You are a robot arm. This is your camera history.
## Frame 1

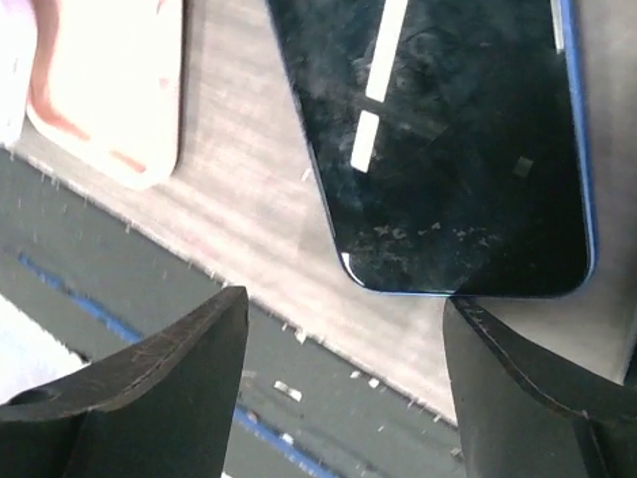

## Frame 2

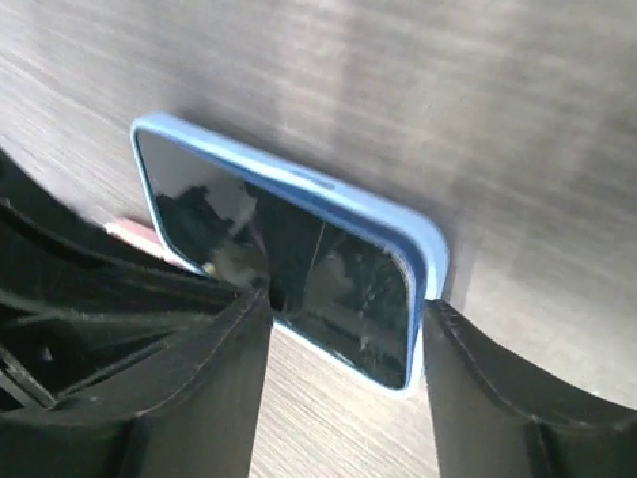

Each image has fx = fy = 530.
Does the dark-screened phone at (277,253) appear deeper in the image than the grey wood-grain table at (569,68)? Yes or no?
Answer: yes
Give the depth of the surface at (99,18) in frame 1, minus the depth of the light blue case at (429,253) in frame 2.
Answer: 0.024 m
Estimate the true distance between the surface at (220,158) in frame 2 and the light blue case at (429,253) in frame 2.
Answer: around 0.090 m
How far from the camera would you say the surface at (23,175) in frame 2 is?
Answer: around 0.169 m
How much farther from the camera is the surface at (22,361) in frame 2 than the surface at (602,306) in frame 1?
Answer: 0.041 m
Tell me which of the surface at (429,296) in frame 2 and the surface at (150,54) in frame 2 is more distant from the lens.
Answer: the surface at (150,54) in frame 2
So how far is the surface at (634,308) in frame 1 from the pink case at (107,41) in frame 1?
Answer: around 0.182 m
